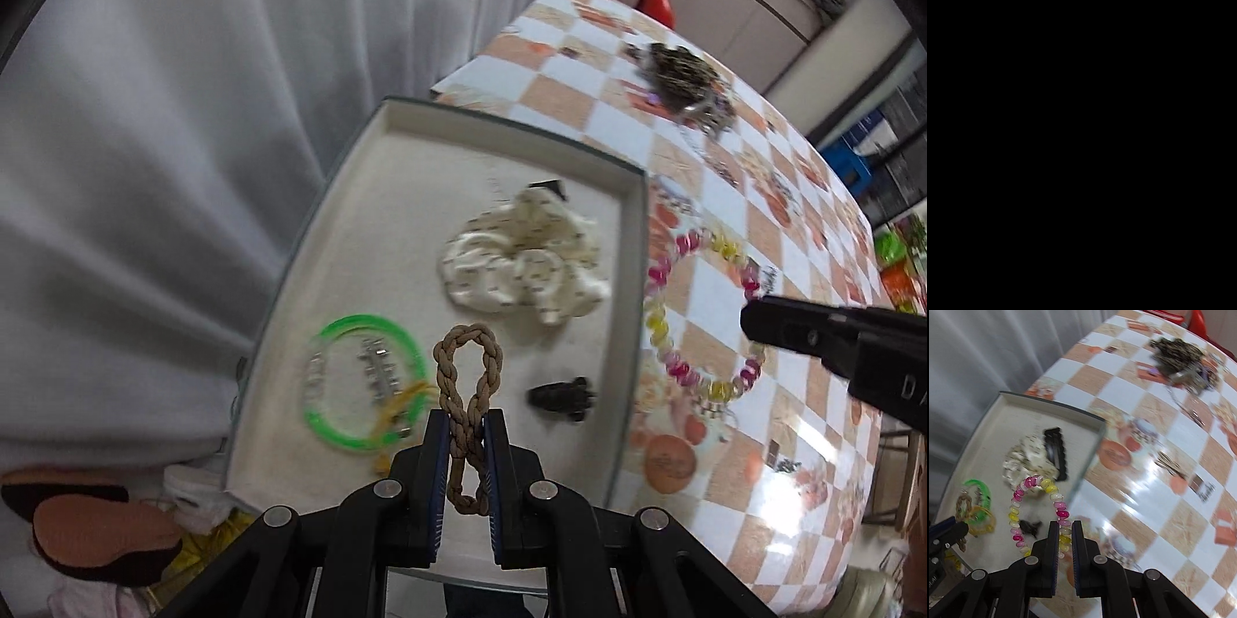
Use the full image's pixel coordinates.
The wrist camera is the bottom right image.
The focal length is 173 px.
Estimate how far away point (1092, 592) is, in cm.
6.4
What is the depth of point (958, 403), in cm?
43.6
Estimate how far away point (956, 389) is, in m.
0.408
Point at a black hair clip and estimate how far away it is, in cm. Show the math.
Pixel: (1056, 452)
Edge pixels: (1051, 428), (1061, 481)
Span in the image = sqrt((1061 - 1051)^2 + (481 - 428)^2) = 54 px
Physical span ≈ 8.1 cm
Distance = focal length * physical span / span in the image = 173 * 8.1 / 54 = 25.9 cm
